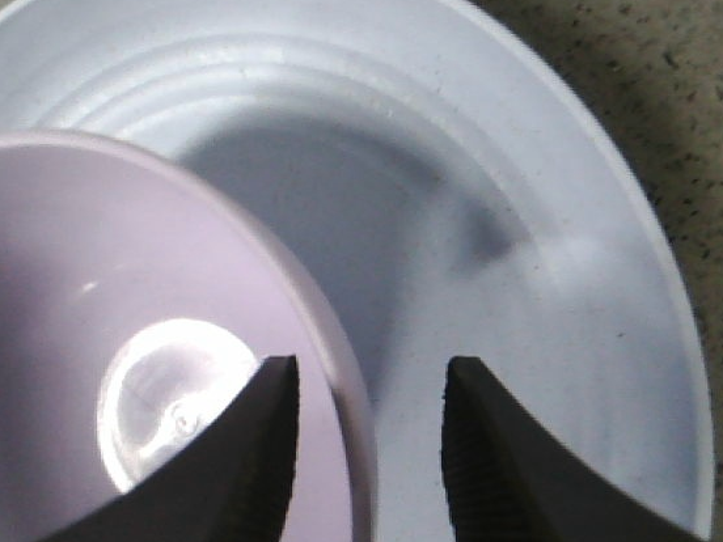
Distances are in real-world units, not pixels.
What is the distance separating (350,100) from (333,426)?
7.7 centimetres

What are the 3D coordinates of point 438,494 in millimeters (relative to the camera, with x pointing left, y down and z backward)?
(-19, 55, -160)

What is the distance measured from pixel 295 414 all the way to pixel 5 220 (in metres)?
0.08

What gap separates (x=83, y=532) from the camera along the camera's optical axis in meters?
0.07

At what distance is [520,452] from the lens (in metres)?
0.09

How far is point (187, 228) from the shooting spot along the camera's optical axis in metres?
0.14

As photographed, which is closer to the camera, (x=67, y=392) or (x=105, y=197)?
(x=105, y=197)

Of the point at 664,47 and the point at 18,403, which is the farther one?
the point at 18,403

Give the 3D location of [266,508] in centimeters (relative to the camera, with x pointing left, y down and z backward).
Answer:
(1.5, 3.8, -10.5)

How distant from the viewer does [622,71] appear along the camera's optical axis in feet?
0.51

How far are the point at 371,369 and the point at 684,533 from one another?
100 mm

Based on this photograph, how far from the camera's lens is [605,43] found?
0.15 m

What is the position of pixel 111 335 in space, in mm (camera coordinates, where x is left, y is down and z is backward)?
(66, 17, -175)

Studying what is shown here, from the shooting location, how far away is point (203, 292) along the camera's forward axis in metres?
0.16

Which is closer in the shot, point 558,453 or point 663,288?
point 558,453

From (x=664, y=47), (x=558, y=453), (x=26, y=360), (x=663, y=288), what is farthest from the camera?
(x=26, y=360)

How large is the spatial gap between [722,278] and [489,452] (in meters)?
0.08

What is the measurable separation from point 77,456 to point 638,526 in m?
0.15

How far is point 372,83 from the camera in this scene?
15.0 centimetres

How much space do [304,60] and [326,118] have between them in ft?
0.05

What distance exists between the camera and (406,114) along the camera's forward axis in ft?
0.49

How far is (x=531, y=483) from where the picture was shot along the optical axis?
8.4 cm

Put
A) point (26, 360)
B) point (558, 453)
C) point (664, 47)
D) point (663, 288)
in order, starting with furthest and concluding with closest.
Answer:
point (26, 360)
point (664, 47)
point (663, 288)
point (558, 453)
